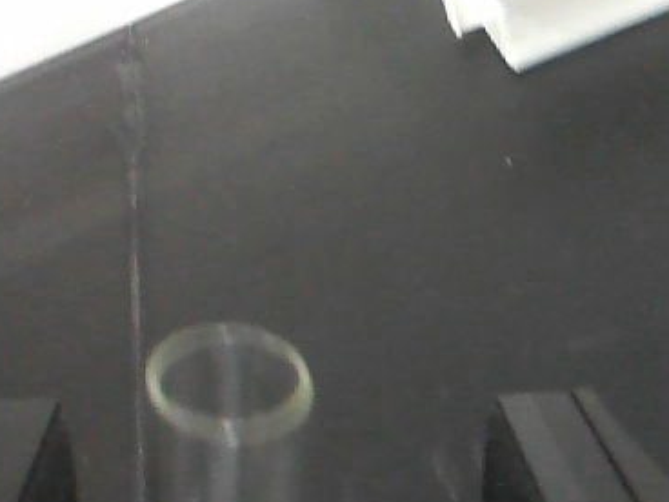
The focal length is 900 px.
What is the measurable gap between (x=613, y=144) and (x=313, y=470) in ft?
0.539

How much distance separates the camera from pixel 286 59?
0.468 metres

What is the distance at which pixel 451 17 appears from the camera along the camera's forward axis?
16.75 inches

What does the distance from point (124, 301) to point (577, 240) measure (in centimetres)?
18.4

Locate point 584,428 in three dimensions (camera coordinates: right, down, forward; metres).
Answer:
(0.029, 0.021, 0.108)

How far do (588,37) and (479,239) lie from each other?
0.117 meters

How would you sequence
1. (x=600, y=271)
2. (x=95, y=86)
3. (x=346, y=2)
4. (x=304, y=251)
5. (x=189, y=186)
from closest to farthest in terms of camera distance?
(x=600, y=271), (x=304, y=251), (x=189, y=186), (x=346, y=2), (x=95, y=86)

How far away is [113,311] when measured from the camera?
0.373 meters

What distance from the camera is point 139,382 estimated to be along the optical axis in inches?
13.30

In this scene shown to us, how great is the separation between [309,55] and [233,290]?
0.160m

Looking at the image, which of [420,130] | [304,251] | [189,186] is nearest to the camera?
[304,251]

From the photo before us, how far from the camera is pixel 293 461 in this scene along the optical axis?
28.8 centimetres

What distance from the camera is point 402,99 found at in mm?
408

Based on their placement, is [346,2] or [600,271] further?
[346,2]

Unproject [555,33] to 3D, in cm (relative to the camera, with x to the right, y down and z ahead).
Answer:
(9.2, -9.1, 38.1)

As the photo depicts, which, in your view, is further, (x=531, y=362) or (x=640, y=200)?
(x=640, y=200)

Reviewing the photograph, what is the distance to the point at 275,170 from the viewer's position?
40.3 centimetres

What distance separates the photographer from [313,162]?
398mm

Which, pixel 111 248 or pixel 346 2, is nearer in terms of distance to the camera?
pixel 111 248

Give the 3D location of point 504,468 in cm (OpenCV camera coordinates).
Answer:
(2.0, 2.6, 10.9)

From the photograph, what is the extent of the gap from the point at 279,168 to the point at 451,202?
0.091 meters

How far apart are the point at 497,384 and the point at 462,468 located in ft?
0.100

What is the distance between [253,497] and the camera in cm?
28.5
